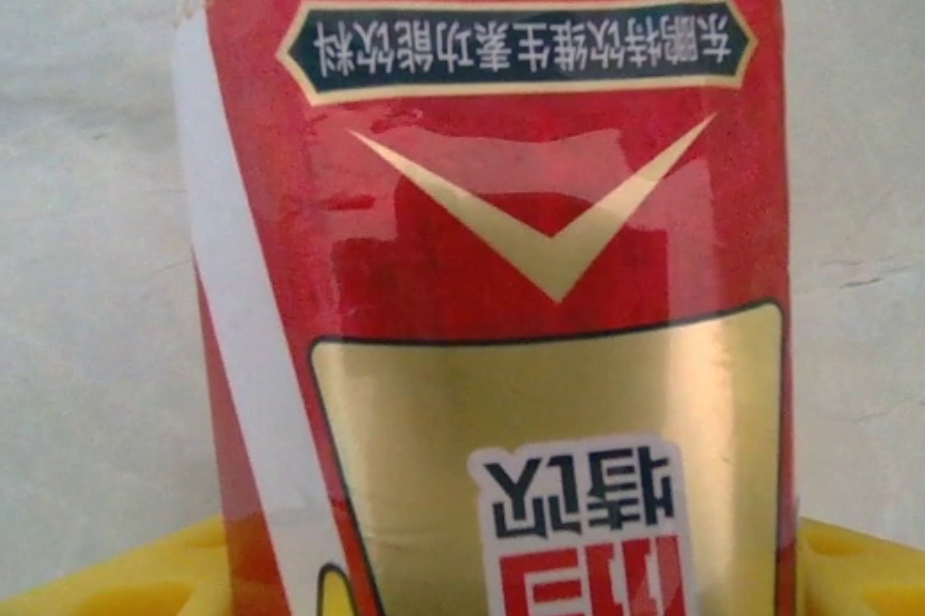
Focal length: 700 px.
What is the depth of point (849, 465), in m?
0.138
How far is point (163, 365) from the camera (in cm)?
11.0
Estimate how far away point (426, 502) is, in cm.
5.8
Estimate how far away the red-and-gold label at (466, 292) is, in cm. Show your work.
True span ≈ 5.4 cm
Edges: (200, 299), (788, 285)
Apparent span = √((788 - 200)² + (299 - 285)²) = 588 px
Depth = focal length · true span / apparent span = 700 · 5.4 / 588 = 6.4 cm
